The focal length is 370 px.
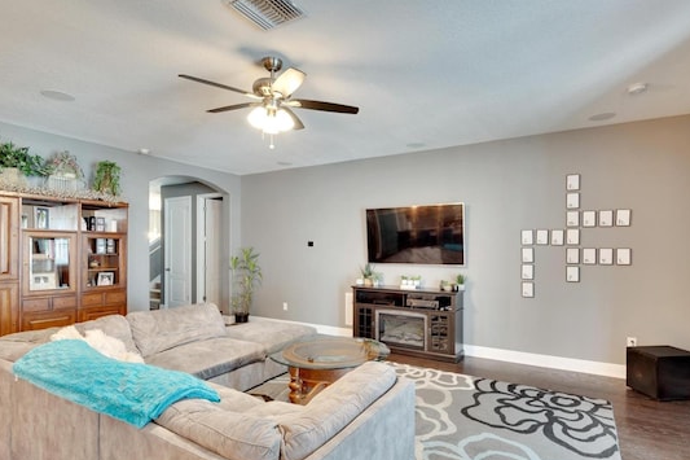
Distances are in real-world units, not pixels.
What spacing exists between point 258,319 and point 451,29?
5.52 metres

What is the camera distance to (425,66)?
2.78 m

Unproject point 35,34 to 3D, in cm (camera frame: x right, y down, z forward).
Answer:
(-195, -123, 251)

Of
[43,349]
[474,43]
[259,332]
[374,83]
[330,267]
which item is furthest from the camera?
[330,267]

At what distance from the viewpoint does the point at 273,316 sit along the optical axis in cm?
646

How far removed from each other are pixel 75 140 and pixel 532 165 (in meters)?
5.54

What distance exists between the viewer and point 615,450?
7.75 feet

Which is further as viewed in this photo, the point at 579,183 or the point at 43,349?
the point at 579,183

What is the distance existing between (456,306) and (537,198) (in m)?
1.62

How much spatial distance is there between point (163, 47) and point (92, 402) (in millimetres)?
2214

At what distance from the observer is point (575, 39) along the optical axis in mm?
2350

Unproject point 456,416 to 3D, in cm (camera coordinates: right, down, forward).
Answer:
(91, 153, 292)

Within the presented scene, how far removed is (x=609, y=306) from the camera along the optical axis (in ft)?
12.6

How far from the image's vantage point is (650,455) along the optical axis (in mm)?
2323

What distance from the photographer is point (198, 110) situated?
377cm

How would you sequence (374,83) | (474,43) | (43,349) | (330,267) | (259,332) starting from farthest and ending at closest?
(330,267) → (259,332) → (374,83) → (474,43) → (43,349)

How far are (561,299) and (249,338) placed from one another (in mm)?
3497

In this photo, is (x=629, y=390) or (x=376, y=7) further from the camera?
(x=629, y=390)

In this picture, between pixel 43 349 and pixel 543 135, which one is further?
pixel 543 135

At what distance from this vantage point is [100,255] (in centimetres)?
477

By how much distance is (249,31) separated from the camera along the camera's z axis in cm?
240

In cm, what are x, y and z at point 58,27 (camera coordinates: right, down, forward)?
(-175, -124, 243)

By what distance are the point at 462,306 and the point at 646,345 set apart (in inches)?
76.3
